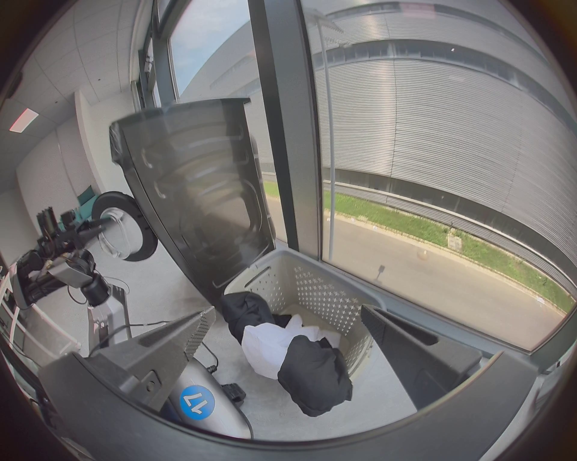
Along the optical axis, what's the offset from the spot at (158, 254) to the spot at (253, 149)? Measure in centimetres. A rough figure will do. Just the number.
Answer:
-68
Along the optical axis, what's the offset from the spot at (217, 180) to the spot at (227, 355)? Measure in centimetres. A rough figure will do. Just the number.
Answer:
12
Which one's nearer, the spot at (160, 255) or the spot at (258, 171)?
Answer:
spot at (258, 171)
